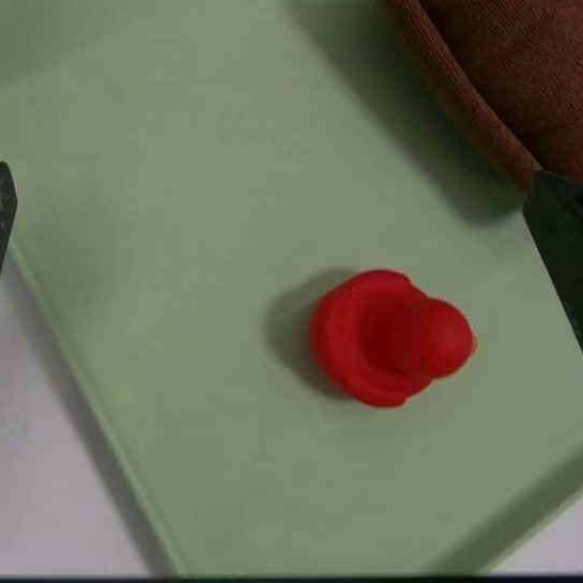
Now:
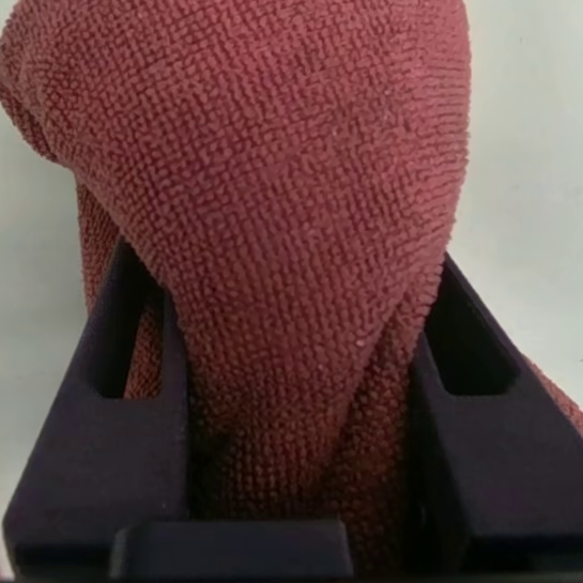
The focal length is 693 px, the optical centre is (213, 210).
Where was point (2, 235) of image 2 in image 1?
[327, 101]
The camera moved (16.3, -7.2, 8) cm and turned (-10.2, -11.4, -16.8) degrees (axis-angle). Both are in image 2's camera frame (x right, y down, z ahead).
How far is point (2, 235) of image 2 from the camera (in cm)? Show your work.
Match in image 1: (327, 101)
Lens distortion: small
Without the rotation = (327, 101) rotated by (10.2, 11.4, 16.8) degrees = (531, 24)
Shift in x = 531 - 2 = 529 px
Pixels from centre = 531 - 213 = 318 px
Depth = (focal length * move right - pixels from centre * move ahead) / shift = (693 * 16.3 - 318 * 8) / 529 = (11295.9 - 2544) / 529 = 8751.9 / 529 = 16.5 cm
